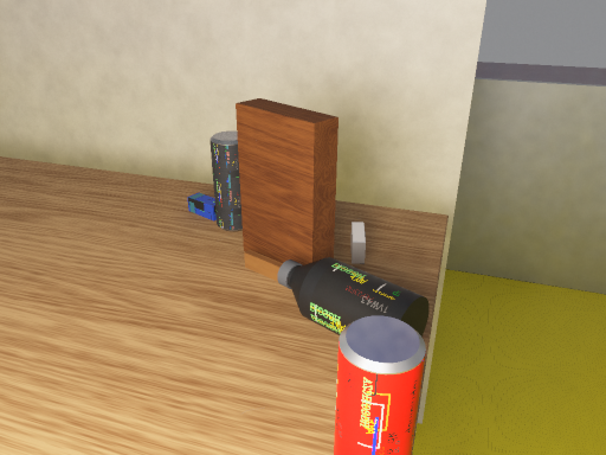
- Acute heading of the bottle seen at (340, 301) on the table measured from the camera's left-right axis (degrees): 41
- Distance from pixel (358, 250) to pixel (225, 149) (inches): 8.5
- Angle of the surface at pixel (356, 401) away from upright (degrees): 0
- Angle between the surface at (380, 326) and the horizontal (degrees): 0
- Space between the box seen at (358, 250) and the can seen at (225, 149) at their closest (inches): 5.8
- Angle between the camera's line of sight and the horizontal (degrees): 27
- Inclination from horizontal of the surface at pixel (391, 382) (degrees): 90
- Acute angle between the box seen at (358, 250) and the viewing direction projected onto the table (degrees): 3
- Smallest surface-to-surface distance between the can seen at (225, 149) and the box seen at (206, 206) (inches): 0.2
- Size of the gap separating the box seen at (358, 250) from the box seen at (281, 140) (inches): 1.5
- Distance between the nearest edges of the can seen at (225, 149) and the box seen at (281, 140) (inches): 1.7
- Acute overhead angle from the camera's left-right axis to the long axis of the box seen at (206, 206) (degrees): 39
